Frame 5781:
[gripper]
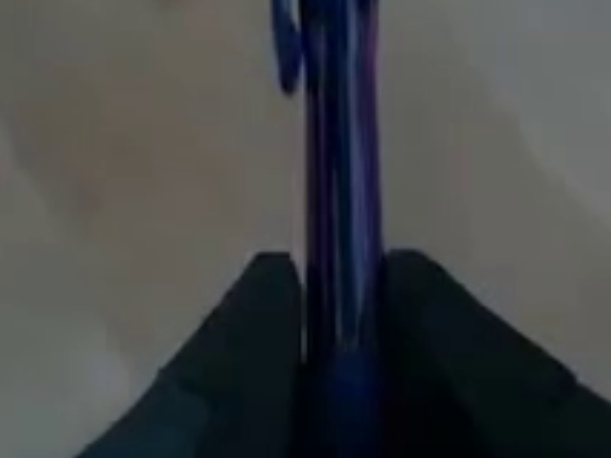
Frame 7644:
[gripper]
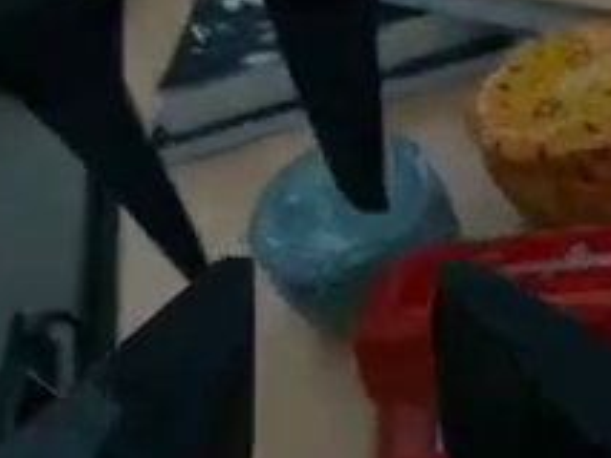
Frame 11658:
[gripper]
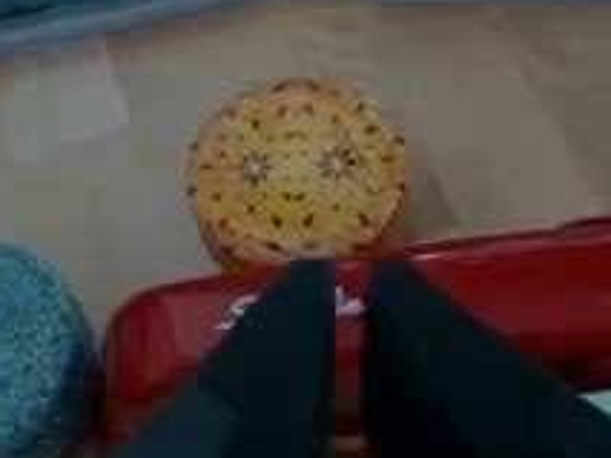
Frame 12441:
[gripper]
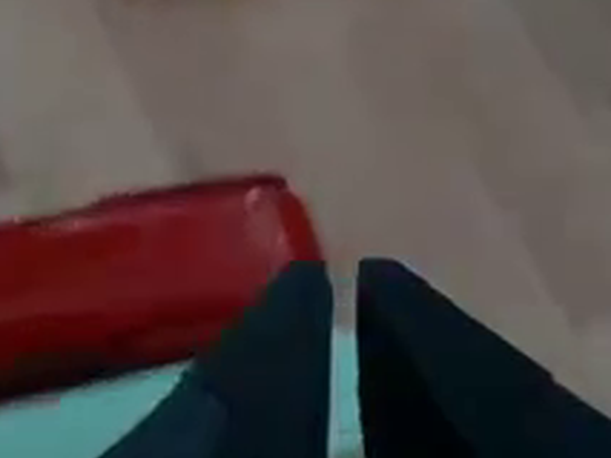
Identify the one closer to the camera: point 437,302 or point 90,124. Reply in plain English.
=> It looks like point 437,302 is nearer.
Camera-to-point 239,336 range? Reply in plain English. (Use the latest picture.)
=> Depth: 8.3 centimetres.
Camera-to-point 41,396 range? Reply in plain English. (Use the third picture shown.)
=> Roughly 23.5 centimetres from the viewpoint.
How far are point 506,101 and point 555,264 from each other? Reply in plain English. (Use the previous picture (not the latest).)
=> 9.5 centimetres or so.
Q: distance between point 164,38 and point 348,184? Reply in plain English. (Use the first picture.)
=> roughly 11.1 centimetres
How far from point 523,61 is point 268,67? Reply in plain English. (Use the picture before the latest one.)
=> Looks like 8.8 centimetres.
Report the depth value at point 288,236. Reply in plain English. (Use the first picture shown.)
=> Depth: 18.1 centimetres.
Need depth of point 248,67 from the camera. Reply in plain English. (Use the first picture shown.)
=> The camera is 19.7 centimetres from point 248,67.
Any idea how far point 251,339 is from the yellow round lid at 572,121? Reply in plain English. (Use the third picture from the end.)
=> It comes to 20.3 centimetres.
